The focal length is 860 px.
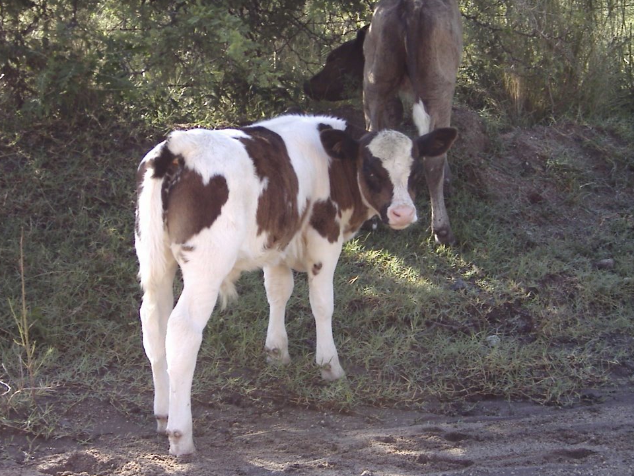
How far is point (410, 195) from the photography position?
5393mm

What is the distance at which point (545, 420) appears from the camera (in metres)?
5.19

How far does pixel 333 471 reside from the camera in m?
4.32

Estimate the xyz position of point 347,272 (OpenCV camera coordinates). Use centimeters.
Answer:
(25, 29, 708)

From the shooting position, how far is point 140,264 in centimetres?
470

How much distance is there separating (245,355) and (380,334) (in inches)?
41.2

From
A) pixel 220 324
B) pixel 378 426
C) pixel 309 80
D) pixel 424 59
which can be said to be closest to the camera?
pixel 378 426

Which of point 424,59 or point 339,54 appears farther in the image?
point 339,54

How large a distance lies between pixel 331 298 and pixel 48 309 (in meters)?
2.14

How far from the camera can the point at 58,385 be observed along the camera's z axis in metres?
5.39

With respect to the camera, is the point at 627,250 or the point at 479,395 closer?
the point at 479,395

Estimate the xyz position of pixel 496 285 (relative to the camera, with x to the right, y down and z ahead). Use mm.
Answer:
(1469, 385, 7003)

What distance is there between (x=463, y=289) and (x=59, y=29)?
407 cm

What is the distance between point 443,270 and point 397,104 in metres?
1.64

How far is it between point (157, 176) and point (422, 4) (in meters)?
3.85

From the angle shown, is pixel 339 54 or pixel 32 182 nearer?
pixel 32 182

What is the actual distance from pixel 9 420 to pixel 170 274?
4.20 ft

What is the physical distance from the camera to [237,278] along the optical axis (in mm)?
5026

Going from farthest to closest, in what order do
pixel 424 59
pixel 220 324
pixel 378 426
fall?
pixel 424 59
pixel 220 324
pixel 378 426

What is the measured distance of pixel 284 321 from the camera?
648 cm

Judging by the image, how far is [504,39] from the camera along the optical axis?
369 inches

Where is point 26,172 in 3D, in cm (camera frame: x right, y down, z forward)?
(-254, -57, 746)

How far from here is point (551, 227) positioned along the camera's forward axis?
802 centimetres
